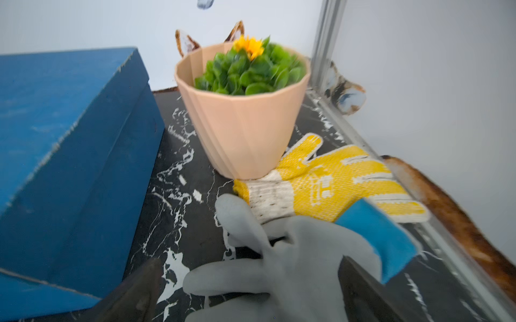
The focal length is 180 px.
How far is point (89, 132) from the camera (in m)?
0.14
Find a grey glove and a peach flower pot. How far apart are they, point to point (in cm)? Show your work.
Grey glove: pixel (291, 280), depth: about 14.4 cm
Peach flower pot: pixel (244, 126), depth: about 15.9 cm
Offset in the image plane: about 12.3 cm
Depth offset = 15.9 - 14.4 = 1.5 cm
Straight-line distance = sqrt(offset in the image plane^2 + depth offset^2) = sqrt(12.3^2 + 1.5^2) = 12.4 cm
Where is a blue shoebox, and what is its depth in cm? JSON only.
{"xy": [81, 121], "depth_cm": 13.6}
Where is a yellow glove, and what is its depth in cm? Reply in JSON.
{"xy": [314, 188], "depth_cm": 21.1}
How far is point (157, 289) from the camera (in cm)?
8.5
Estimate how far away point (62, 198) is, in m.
0.12
